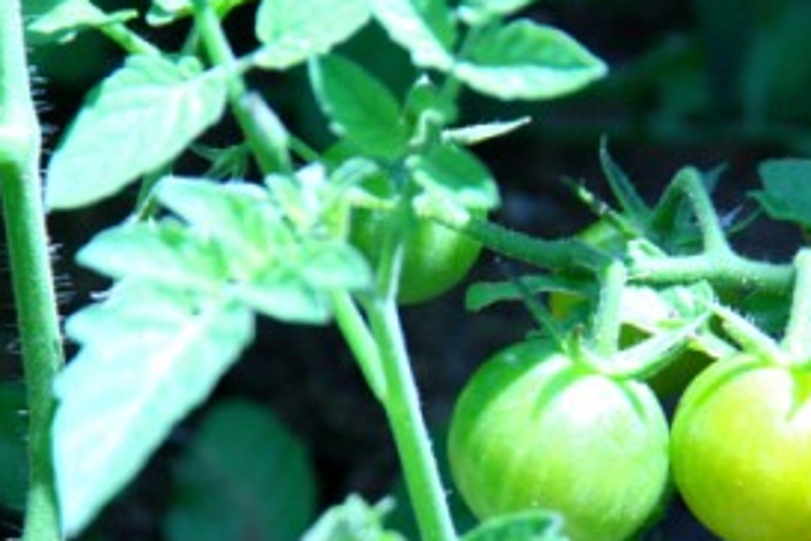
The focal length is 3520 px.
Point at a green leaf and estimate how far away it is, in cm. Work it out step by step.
Position in the image: (239, 248)
Edge pixels: (93, 239), (366, 266)
Apparent span = √((366 - 93)² + (266 - 239)²) = 274 px
True span ≈ 2.9 cm
Distance = focal length × true span / apparent span = 3520 × 2.9 / 274 = 37.3 cm
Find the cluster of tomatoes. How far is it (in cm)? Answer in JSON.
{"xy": [759, 500], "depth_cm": 40.8}
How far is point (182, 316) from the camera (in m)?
0.359
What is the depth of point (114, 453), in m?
0.345
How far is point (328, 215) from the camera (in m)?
0.376
